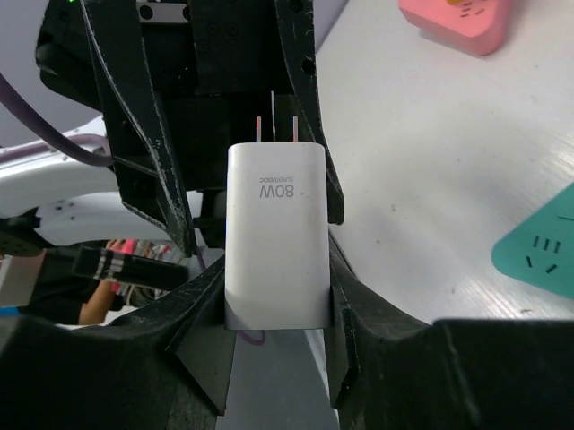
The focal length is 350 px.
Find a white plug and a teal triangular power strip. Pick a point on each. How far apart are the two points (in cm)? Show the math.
White plug: pixel (278, 282), depth ≈ 10.1 cm
Teal triangular power strip: pixel (534, 254), depth ≈ 23.1 cm
Offset across the image ≈ 16.4 cm
Depth offset = 23.1 − 10.1 = 13.0 cm
Distance = √(offset across the image² + depth offset²) = √(16.4² + 13.0²) = 20.9 cm
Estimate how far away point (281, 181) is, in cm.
10.5
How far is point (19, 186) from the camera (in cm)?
33.7
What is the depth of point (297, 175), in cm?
10.6
